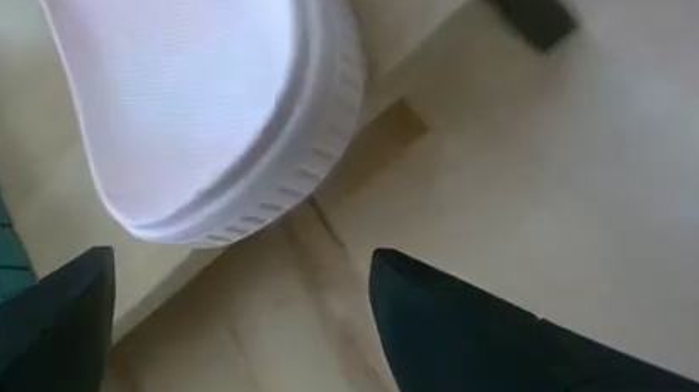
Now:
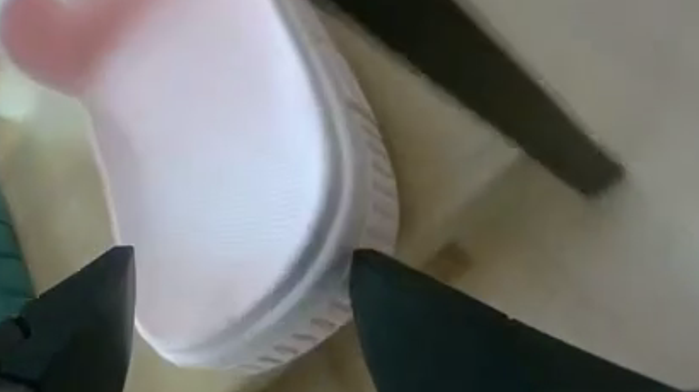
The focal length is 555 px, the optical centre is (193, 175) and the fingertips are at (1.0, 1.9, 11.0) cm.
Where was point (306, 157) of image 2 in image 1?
[274, 25]
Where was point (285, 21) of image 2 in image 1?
out of view
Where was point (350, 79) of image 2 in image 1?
out of view
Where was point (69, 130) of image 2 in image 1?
[27, 26]
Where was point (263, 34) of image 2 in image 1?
out of view
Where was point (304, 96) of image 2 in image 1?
out of view
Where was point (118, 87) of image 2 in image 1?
out of view
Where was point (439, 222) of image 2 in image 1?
[390, 72]
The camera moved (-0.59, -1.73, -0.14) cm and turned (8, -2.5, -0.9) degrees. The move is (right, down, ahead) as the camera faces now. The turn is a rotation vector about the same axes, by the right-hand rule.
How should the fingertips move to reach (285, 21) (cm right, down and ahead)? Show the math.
In image 1: out of view, so can't triangulate
Depth by eye ≈ 14.0 cm
Right of the camera = (x − centre x) × depth / focal length = (285 − 193) × 14.0 / 555 = 2.3 cm
Down from the camera = (y − centre y) × depth / focal length = (21 − 175) × 14.0 / 555 = -3.9 cm
Offset = (right, down, depth) − fingertips = (2.3, -3.9, 14.0) − (1.0, 1.9, 11.0) = (1.3, -5.8, 3.0) cm
Between the fingers? no
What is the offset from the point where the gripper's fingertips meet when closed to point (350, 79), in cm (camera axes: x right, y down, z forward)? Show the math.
In image 1: out of view, so can't triangulate
Depth by eye ≈ 13.8 cm
Right of the camera = (x − centre x) × depth / focal length = (350 − 193) × 13.8 / 555 = 3.9 cm
Down from the camera = (y − centre y) × depth / focal length = (79 − 175) × 13.8 / 555 = -2.4 cm
Offset = (right, down, depth) − fingertips = (3.9, -2.4, 13.8) − (1.0, 1.9, 11.0) = (2.9, -4.3, 2.8) cm
Between the fingers? no
